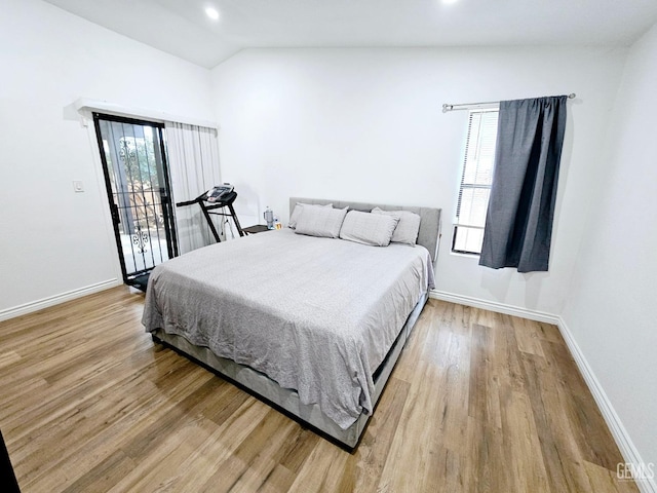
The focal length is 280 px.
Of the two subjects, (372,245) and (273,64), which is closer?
(372,245)

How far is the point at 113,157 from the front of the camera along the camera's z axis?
3.24m

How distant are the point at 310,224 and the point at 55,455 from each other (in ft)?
8.26

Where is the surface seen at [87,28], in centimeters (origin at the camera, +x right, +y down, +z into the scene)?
(-245, -222, 282)

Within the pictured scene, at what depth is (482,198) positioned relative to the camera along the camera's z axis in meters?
2.84

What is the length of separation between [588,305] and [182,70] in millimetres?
5150

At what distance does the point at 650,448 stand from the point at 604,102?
2.44 metres

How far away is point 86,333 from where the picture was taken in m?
2.44

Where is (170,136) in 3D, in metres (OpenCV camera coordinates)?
(-2.08, -1.46, 3.67)

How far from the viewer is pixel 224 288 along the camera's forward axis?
1775mm

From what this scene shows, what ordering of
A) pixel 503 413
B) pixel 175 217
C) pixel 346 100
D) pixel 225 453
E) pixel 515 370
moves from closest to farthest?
pixel 225 453 → pixel 503 413 → pixel 515 370 → pixel 346 100 → pixel 175 217

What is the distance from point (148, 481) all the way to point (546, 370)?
2.63 m

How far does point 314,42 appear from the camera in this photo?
10.1ft

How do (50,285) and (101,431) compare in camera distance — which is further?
(50,285)

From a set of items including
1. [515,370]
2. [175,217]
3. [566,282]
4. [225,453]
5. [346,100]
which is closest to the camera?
[225,453]

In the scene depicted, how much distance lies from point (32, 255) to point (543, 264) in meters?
4.92

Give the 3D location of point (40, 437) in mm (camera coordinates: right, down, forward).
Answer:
(-1584, 1047, 1526)

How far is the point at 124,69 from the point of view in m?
3.16

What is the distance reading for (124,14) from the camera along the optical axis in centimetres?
282

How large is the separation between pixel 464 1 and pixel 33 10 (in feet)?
12.0

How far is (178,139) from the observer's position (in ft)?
12.3

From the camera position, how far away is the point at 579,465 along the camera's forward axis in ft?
4.65
